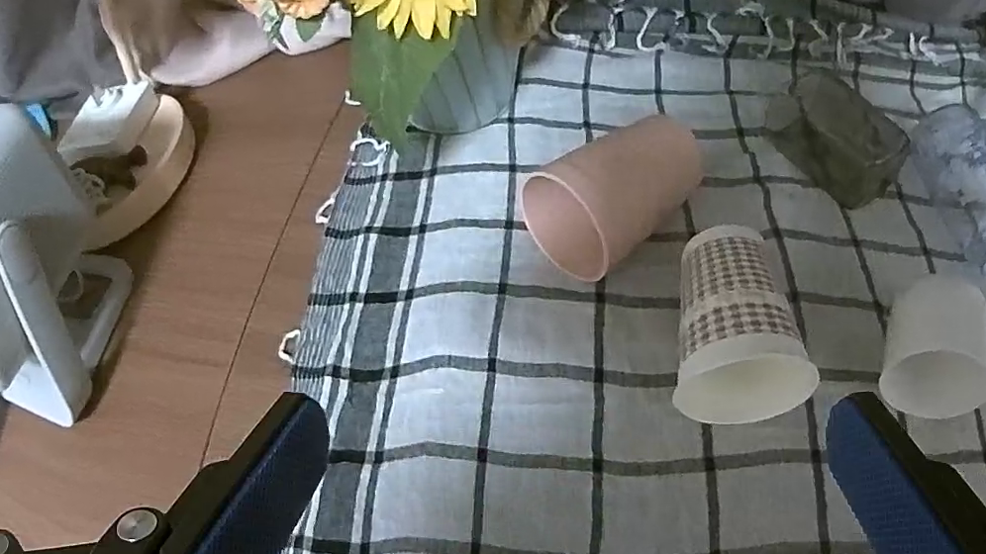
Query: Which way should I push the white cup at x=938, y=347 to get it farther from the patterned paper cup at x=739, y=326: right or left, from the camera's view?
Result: right
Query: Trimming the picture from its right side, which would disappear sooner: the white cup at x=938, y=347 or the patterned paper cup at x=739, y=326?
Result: the white cup
